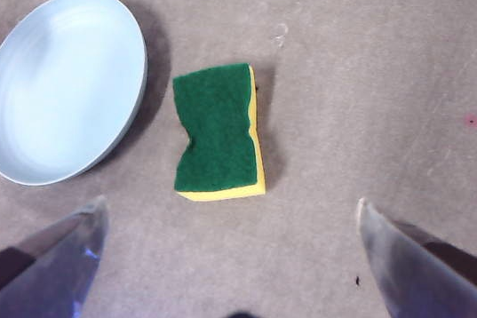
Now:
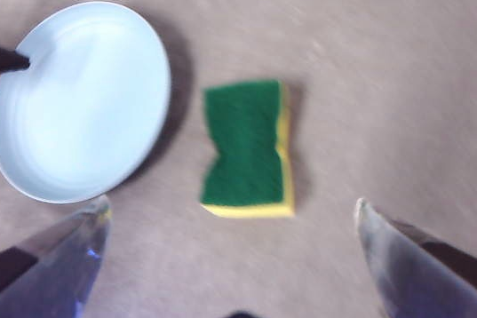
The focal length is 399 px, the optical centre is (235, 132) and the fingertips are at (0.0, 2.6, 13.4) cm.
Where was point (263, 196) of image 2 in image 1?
[236, 178]
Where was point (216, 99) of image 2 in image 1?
[187, 86]
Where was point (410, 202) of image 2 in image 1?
[381, 172]
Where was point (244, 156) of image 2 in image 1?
[216, 140]
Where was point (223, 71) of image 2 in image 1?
[192, 58]
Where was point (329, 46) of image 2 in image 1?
[297, 27]
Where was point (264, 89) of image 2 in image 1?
[233, 73]
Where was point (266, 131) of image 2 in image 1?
[237, 115]
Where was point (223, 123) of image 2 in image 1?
[194, 109]
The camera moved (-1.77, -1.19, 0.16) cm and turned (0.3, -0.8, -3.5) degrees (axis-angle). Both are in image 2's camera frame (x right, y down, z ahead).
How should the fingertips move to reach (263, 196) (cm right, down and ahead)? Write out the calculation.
Same point in image 1: (236, 178)
Lens distortion: small
Without the rotation = (236, 178) rotated by (-0.3, 0.8, 3.5) degrees = (239, 180)
Parallax in x = 239 - 263 = -24 px
Pixels from centre = 239 - 235 = 4 px
Depth = (focal length * move right - pixels from centre * move ahead) / parallax = (399 * (-1.77) - 4 * 0.16) / (-24) = (-706.23 - 0.64) / (-24) = -706.87 / (-24) = 29.5 cm
Right of the camera = (x - centre x) * depth / focal length = (263 - 235) * 29.5 / 399 = 2.1 cm
Down from the camera = (y - centre y) * depth / focal length = (196 - 132) * 29.5 / 399 = 4.7 cm
Offset = (right, down, depth) - fingertips = (2.1, 4.7, 29.5) - (0.0, 2.6, 13.4) = (2.1, 2.1, 16.1) cm
Between the fingers? no
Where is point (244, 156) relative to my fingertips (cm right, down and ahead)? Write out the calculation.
Same point in image 1: (216, 140)
Lens distortion: small
Without the rotation = (216, 140) rotated by (-0.3, 0.8, 3.5) degrees = (221, 141)
Parallax in x = 221 - 244 = -23 px
Pixels from centre = 221 - 235 = -14 px
Depth = (focal length * move right - pixels from centre * move ahead) / parallax = (399 * (-1.77) - (-14) * 0.16) / (-23) = (-706.23 - (-2.24)) / (-23) = -703.99 / (-23) = 30.6 cm
Right of the camera = (x - centre x) * depth / focal length = (244 - 235) * 30.6 / 399 = 0.7 cm
Down from the camera = (y - centre y) * depth / focal length = (156 - 132) * 30.6 / 399 = 1.8 cm
Offset = (right, down, depth) - fingertips = (0.7, 1.8, 30.6) - (0.0, 2.6, 13.4) = (0.7, -0.8, 17.2) cm
Between the fingers? no
